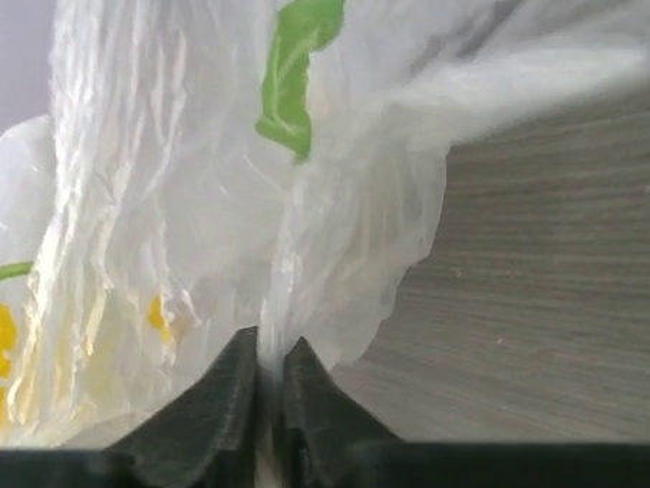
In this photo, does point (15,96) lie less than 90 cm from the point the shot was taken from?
yes
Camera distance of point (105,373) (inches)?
about 6.2 in
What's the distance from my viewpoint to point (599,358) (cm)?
about 21.3 cm
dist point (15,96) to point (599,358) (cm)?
about 67.0 cm
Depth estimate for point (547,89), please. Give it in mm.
about 239 mm
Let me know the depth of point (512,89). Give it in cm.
about 24.7 cm
